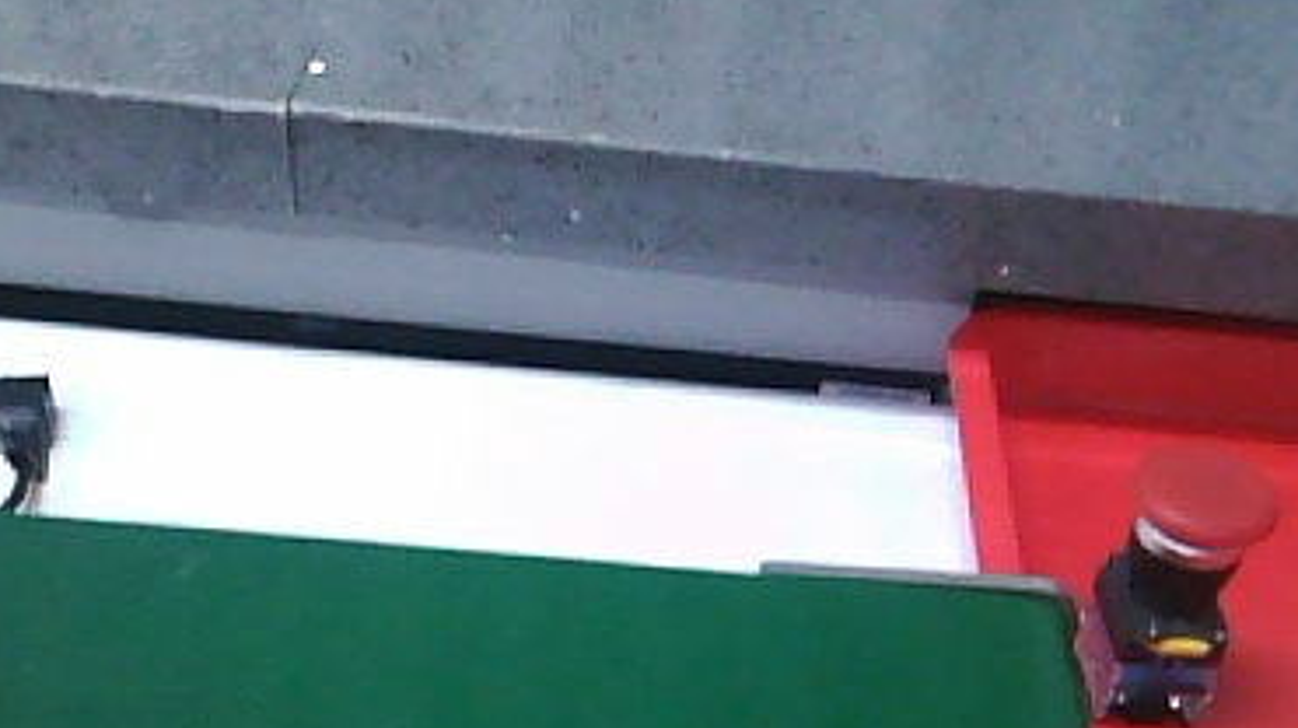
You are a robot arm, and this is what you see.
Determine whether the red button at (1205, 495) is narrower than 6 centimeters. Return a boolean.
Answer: True
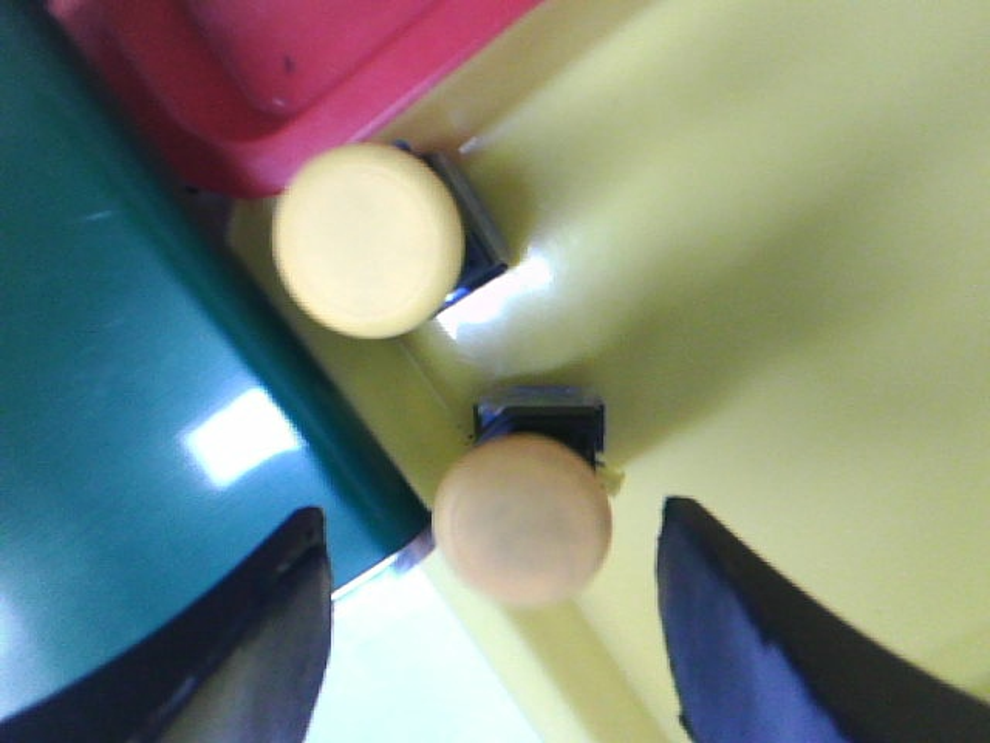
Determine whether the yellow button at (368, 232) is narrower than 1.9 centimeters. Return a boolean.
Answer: False
